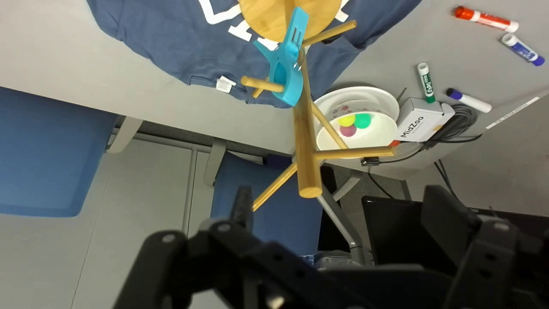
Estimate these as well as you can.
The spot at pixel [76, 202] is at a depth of 912 mm.
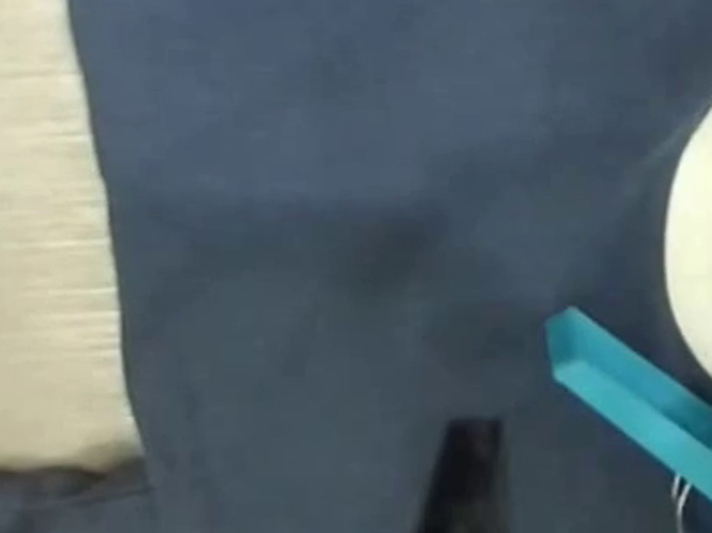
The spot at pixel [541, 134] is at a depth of 246 mm.
